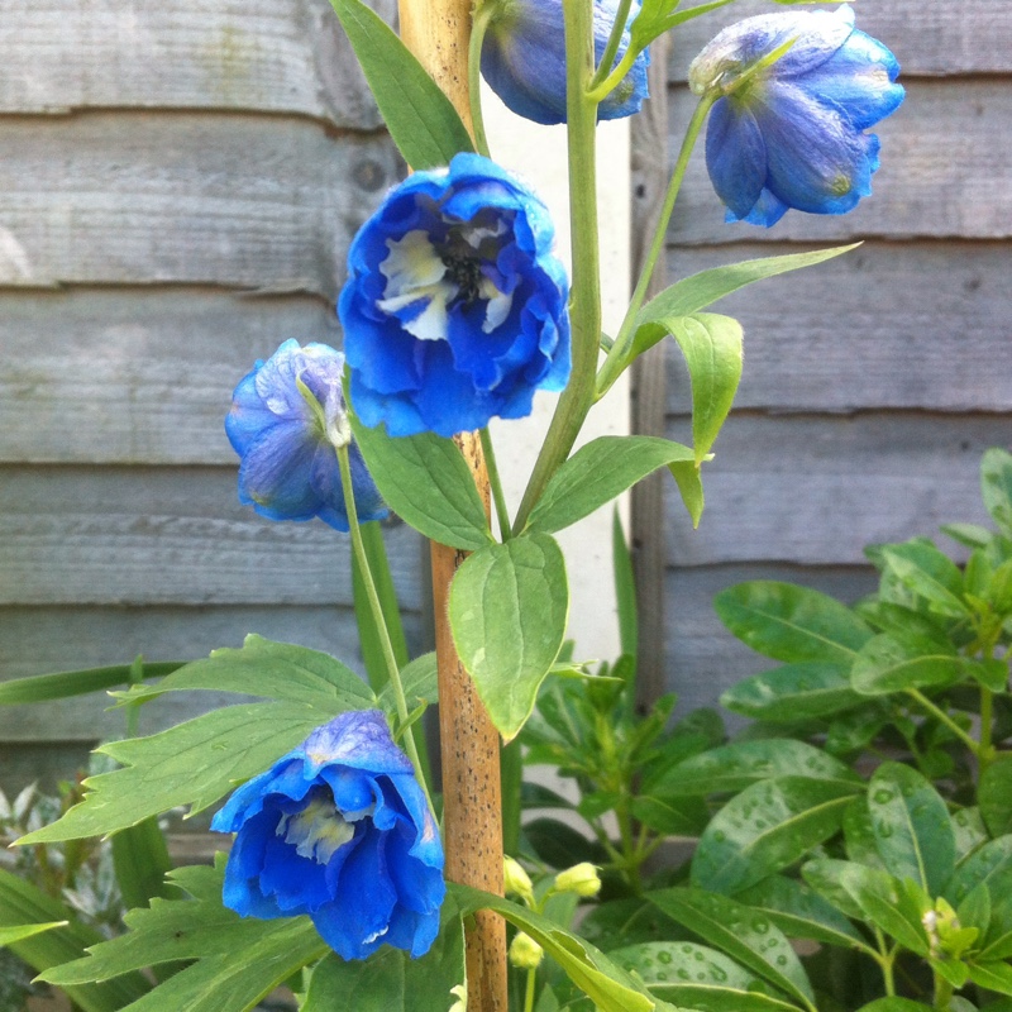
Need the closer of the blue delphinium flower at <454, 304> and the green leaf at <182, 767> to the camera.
The blue delphinium flower, I think.
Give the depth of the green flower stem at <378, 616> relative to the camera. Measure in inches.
The camera is 12.7 inches from the green flower stem at <378, 616>.
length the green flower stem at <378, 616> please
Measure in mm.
Roughly 84 millimeters at its longest.
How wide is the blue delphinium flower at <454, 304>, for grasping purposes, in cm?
Close to 5.4 centimeters.
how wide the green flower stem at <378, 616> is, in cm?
I'd put it at 0.2 centimeters.
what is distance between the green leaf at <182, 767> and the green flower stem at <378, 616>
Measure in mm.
Roughly 59 millimeters in a straight line.
